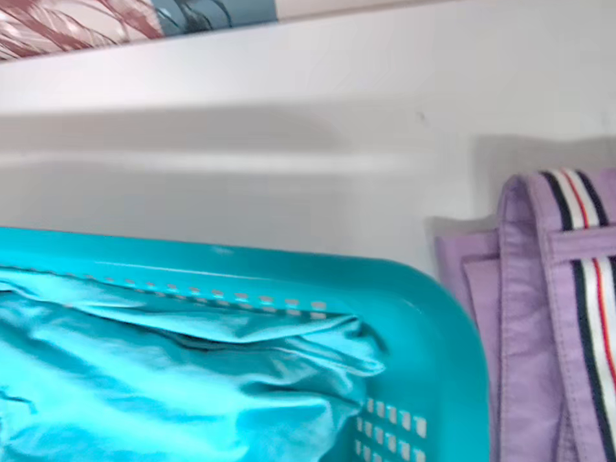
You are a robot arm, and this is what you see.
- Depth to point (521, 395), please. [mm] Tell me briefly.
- Point (521, 395) lies at roughly 240 mm from the camera.
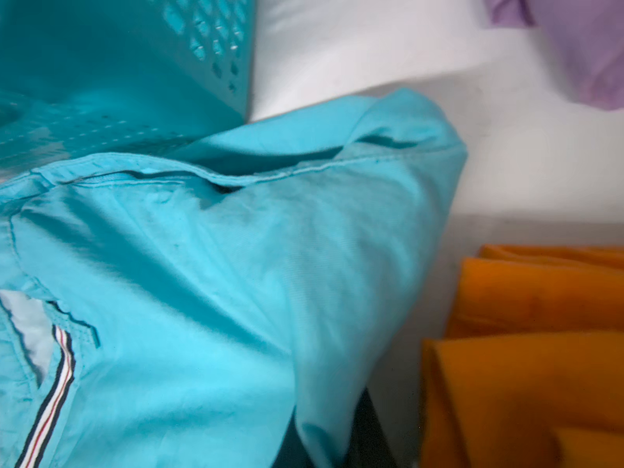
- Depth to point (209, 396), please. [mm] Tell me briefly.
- Point (209, 396) lies at roughly 112 mm from the camera.
